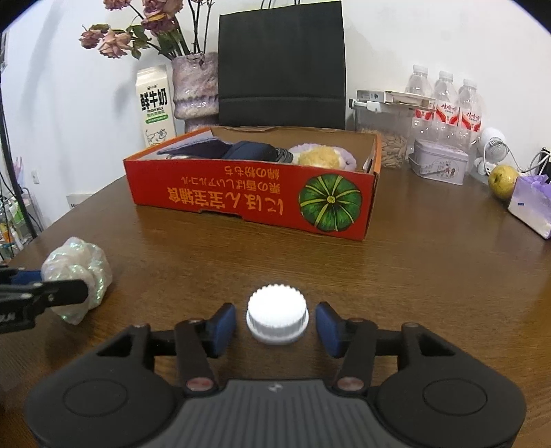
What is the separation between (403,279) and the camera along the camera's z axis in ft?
0.645

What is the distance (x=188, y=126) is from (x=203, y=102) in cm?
7.1

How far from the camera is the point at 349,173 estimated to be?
20.4 cm

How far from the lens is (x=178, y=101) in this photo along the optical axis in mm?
451

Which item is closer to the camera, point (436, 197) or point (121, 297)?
point (121, 297)

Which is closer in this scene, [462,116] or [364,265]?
[364,265]

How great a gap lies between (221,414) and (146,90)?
1.908 ft

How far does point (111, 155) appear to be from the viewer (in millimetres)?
728

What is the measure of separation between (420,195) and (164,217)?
0.364 meters

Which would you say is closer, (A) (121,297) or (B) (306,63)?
(A) (121,297)

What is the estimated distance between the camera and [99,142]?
0.706 m

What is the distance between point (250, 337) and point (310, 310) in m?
0.050

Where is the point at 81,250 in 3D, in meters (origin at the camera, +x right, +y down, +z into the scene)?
(-0.161, 0.001, 0.166)

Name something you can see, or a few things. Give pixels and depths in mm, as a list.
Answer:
- white ribbed cap (277, 319): 140 mm

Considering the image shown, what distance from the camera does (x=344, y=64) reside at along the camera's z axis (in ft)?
1.130

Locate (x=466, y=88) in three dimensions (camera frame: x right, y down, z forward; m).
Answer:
(0.412, -0.347, 0.356)

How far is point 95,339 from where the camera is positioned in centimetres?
14.9

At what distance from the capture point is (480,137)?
385 millimetres
